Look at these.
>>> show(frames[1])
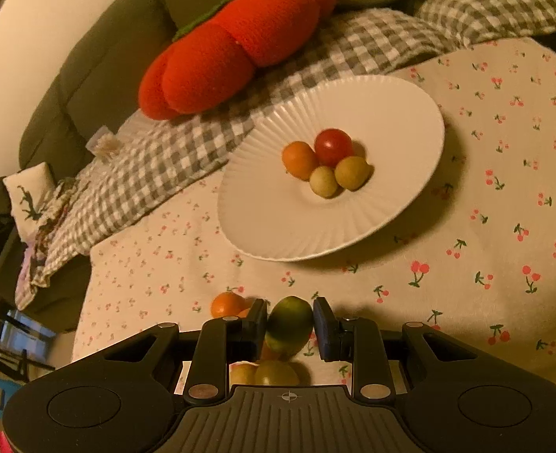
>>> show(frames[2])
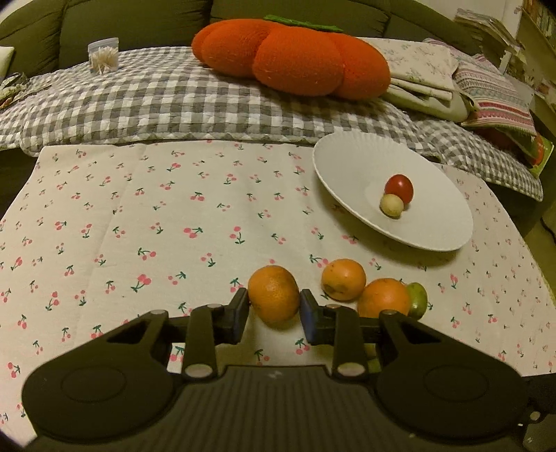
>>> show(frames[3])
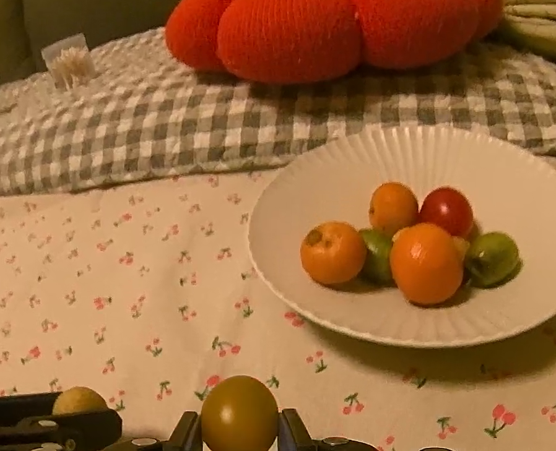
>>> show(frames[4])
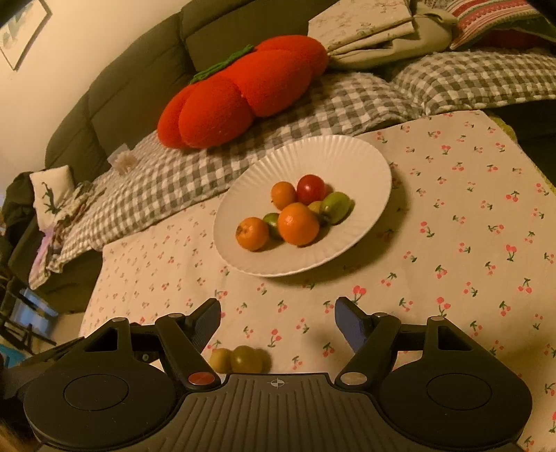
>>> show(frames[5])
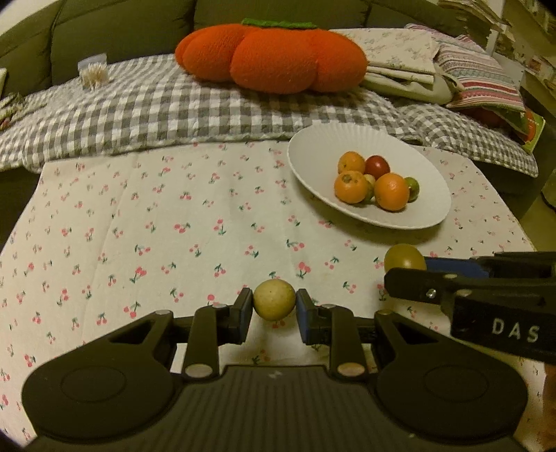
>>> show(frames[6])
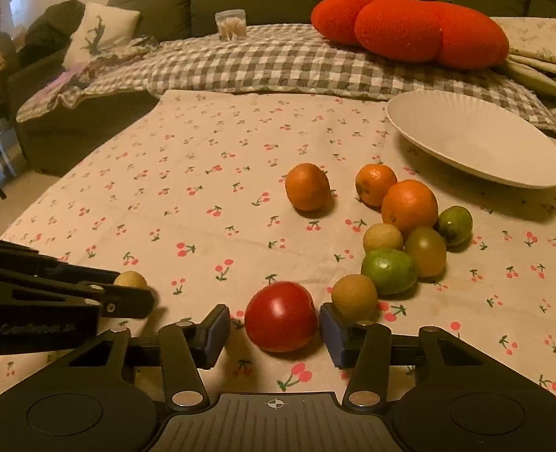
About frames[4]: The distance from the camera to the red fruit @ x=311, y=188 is 28.5 cm.
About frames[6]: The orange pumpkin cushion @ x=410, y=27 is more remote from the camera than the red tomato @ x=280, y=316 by 18.2 cm.
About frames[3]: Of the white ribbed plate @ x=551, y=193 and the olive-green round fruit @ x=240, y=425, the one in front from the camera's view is the olive-green round fruit.
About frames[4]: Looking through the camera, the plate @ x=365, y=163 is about 27.2 cm away.
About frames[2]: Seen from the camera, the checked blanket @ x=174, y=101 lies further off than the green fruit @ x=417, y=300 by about 11.9 cm.
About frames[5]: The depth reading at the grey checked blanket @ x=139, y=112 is 32.4 cm.
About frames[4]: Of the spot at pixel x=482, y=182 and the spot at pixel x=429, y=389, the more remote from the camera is the spot at pixel x=482, y=182.
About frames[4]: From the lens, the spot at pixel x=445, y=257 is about 19.7 cm away.
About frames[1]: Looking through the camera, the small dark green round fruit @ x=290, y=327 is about 12.3 cm away.
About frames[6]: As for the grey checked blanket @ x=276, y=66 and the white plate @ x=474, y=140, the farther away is the grey checked blanket.
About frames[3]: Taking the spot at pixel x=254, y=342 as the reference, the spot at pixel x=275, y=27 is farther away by 10.3 cm.
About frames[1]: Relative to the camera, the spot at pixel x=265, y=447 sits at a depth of 4.1 cm.
